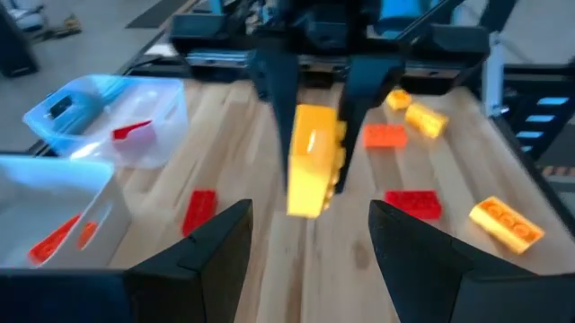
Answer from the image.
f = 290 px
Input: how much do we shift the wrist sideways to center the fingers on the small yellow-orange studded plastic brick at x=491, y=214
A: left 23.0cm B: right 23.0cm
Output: B
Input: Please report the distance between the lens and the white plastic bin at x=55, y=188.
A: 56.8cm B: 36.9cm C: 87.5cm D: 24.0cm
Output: B
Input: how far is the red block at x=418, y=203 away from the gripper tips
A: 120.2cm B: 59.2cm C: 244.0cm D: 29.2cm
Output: D
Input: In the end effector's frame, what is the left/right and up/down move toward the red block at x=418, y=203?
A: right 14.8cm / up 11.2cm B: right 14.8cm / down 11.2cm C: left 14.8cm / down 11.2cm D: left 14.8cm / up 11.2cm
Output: B
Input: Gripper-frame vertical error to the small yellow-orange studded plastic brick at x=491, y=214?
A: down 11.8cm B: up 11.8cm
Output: A
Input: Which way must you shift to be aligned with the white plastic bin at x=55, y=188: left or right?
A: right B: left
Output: B
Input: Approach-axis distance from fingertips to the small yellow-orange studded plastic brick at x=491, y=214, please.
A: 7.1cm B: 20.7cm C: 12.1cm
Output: B
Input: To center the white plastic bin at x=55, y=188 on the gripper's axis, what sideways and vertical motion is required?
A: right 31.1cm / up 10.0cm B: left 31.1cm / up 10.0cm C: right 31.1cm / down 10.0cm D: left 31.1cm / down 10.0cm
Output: D
